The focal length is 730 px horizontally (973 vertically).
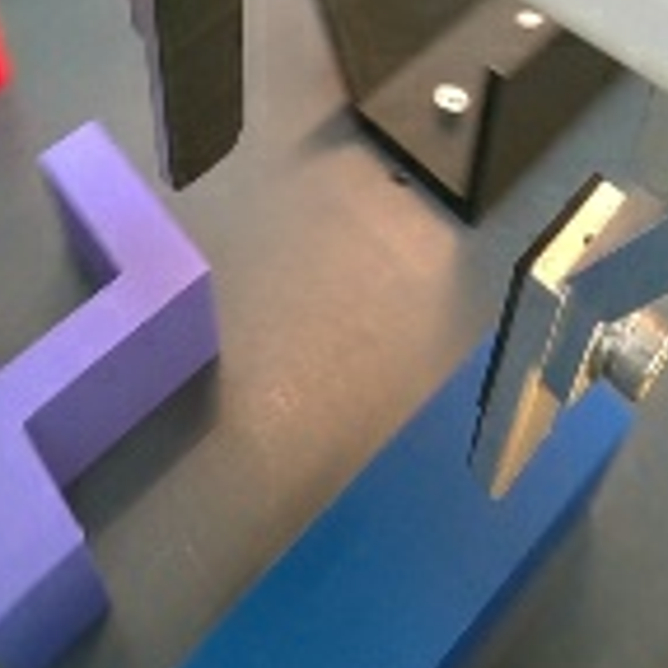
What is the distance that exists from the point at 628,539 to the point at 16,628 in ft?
0.540

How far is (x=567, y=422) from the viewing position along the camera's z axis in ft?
0.599

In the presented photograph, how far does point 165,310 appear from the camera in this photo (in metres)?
0.207

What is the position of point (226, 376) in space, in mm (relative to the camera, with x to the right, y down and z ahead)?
(-34, 10, 231)

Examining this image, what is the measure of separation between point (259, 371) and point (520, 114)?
0.106m

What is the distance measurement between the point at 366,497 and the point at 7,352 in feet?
0.437

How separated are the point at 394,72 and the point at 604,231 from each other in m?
0.191

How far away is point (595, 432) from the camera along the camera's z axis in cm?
18.1

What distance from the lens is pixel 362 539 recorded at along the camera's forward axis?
6.51 inches

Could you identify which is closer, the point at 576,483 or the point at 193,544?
the point at 576,483

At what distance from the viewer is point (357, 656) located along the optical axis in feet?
0.500

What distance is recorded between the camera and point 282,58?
1.011 ft

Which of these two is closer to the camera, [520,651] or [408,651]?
[408,651]

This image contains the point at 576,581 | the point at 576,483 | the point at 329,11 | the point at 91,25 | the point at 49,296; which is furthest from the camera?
the point at 91,25

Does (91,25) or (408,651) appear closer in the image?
(408,651)

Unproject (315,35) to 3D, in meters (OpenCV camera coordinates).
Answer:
(-0.008, -0.093, 0.316)

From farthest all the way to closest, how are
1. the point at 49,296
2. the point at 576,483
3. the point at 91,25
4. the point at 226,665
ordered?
1. the point at 91,25
2. the point at 49,296
3. the point at 576,483
4. the point at 226,665

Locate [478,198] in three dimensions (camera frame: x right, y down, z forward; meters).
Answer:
(0.049, -0.034, 0.257)

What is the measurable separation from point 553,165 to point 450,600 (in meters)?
0.161

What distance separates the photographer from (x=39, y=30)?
0.315m

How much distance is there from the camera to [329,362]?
235 mm

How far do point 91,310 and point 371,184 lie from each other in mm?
113

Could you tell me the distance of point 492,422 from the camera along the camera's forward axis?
134 millimetres
